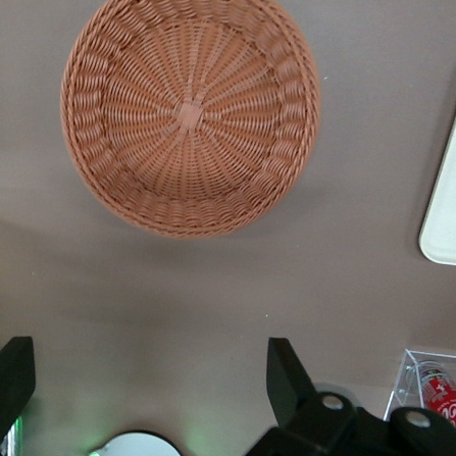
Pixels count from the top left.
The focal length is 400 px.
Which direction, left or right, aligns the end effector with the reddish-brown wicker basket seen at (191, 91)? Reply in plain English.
Relative to my fingers, the reddish-brown wicker basket seen at (191, 91) is on my right.
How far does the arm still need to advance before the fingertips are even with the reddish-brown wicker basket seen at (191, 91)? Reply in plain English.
Only counting the approach direction, the reddish-brown wicker basket seen at (191, 91) is forward of the fingertip plane by 34.5 centimetres.
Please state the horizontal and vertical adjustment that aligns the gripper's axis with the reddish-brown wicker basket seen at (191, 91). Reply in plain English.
In the tool frame, pointing the fingers straight at the reddish-brown wicker basket seen at (191, 91) calls for a shift of 2.4 centimetres right and 14.9 centimetres up.
